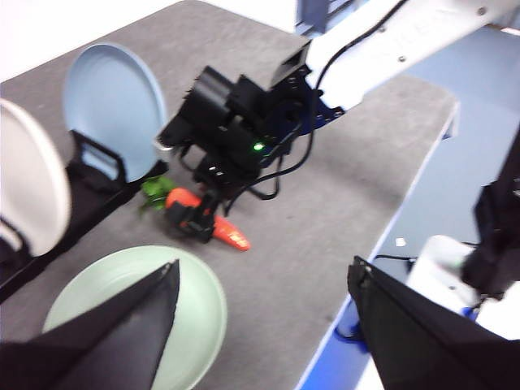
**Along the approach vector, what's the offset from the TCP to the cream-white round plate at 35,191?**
Roughly 32.9 cm ahead of the tips.

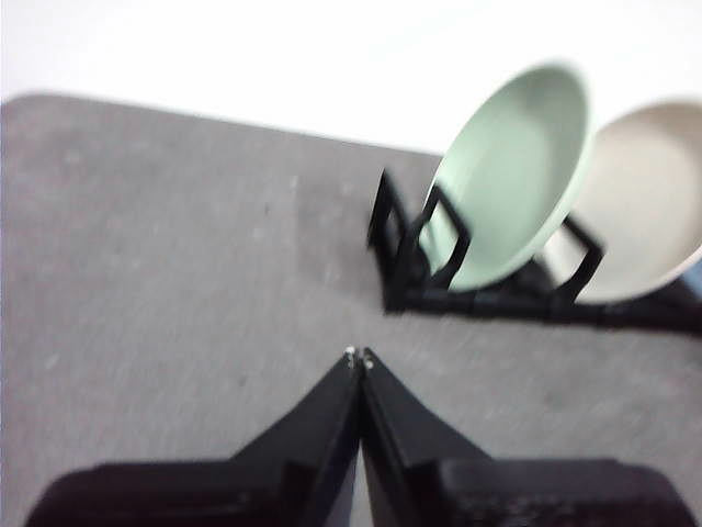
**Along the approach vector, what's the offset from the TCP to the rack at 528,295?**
Roughly 29.8 cm ahead of the tips.

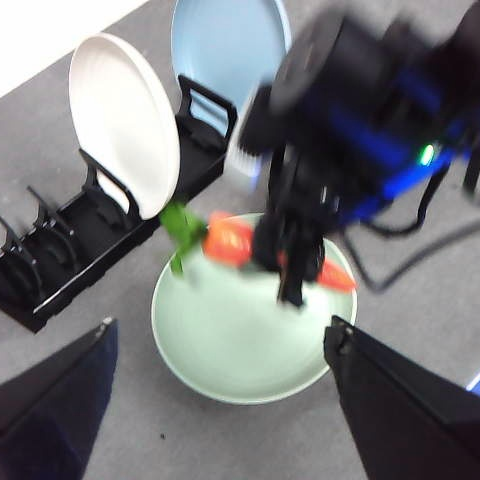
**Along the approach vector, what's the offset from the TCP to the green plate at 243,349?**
Roughly 26.1 cm ahead of the tips.

